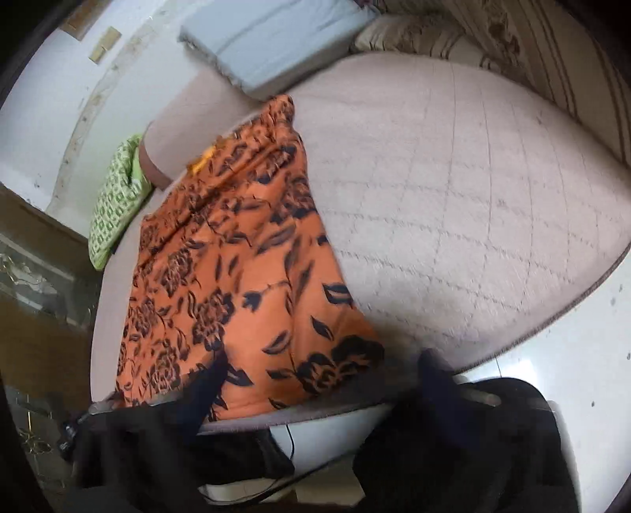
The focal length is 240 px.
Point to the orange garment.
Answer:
(237, 284)

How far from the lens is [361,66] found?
1.092 ft

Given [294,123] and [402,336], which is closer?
[402,336]

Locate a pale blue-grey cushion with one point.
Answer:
(275, 40)

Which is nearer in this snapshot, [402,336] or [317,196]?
[402,336]

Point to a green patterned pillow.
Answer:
(114, 205)

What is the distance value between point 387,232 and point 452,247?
5.0cm

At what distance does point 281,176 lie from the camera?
0.26 meters

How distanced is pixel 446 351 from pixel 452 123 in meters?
0.21

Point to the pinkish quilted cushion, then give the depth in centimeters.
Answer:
[454,205], 15.3 centimeters

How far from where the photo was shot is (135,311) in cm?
33.0

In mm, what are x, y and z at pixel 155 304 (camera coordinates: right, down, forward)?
(-239, 46, 296)

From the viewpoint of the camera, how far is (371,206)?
190 mm

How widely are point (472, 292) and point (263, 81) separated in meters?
0.55

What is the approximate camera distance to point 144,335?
28.8cm

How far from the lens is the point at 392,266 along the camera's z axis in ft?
0.53

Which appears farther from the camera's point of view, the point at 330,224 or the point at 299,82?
the point at 299,82

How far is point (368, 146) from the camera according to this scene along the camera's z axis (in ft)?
0.73

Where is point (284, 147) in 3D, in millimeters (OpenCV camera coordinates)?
(-44, -158, 276)

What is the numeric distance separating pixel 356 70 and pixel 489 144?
32.9 cm

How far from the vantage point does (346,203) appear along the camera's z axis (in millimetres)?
205
